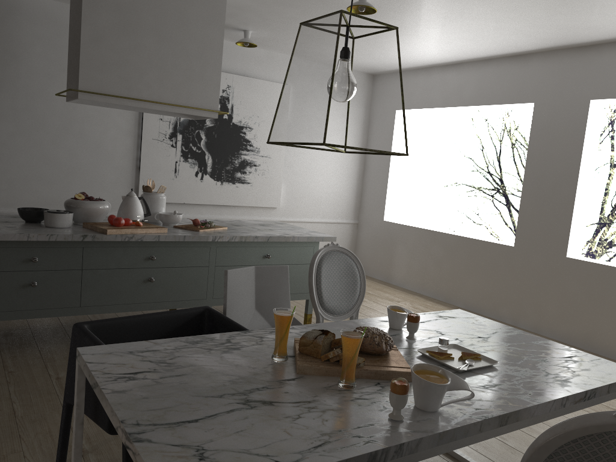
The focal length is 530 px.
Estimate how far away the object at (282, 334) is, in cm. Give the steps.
Endpoints: (284, 307), (283, 361)
Actual size ≈ 17.2 cm
Size in pixels = √((284 − 283)² + (361 − 307)²) = 54 px
Depth = focal length × actual size / size in pixels = 530 × 17.2 / 54 = 168.8 cm
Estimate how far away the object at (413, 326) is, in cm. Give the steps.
Endpoints: (414, 313), (411, 339)
Actual size ≈ 10.4 cm
Size in pixels = √((414 − 411)² + (339 − 313)²) = 26 px
Depth = focal length × actual size / size in pixels = 530 × 10.4 / 26 = 212.0 cm
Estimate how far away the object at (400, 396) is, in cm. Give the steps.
Endpoints: (400, 377), (396, 420)
Actual size ≈ 11.3 cm
Size in pixels = √((400 − 396)² + (420 − 377)²) = 43 px
Depth = focal length × actual size / size in pixels = 530 × 11.3 / 43 = 139.3 cm
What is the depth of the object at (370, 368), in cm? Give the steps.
Endpoints: (294, 356), (410, 368)
Actual size ≈ 38.3 cm
Size in pixels = √((410 − 294)² + (368 − 356)²) = 117 px
Depth = focal length × actual size / size in pixels = 530 × 38.3 / 117 = 173.5 cm
